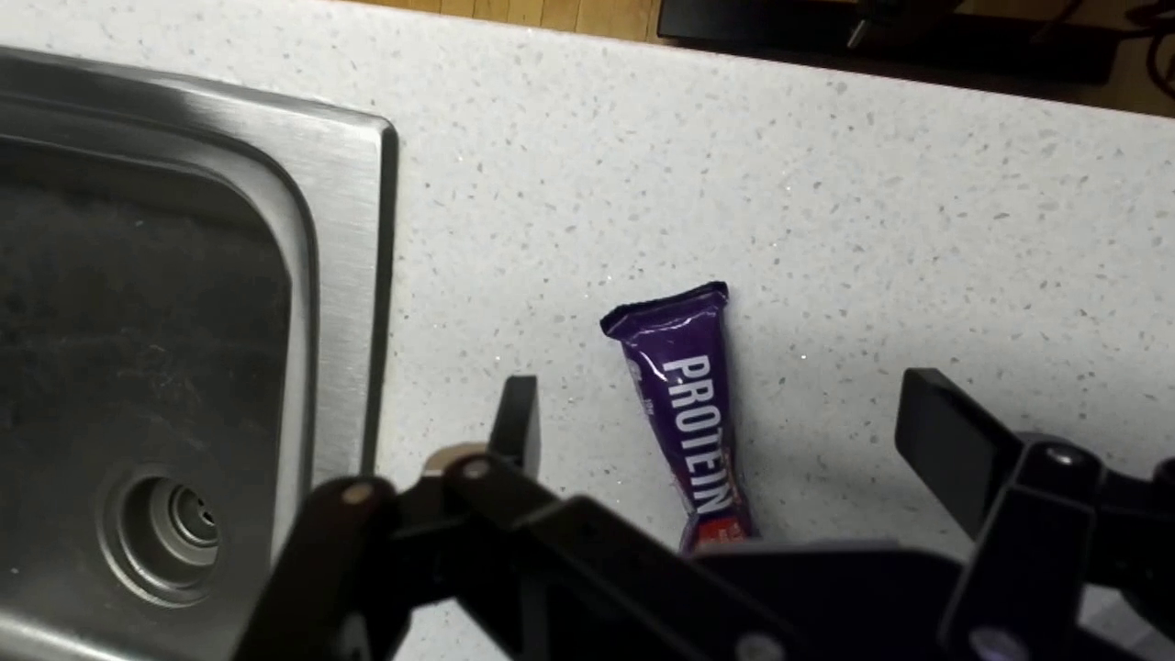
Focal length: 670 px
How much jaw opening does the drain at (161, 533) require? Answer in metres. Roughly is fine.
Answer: 0.09 metres
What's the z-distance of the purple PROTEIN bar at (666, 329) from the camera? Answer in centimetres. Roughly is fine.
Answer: 25 centimetres
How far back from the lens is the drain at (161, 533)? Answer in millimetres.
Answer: 531 millimetres
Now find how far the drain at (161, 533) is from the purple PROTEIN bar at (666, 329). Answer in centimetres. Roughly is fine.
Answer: 49 centimetres
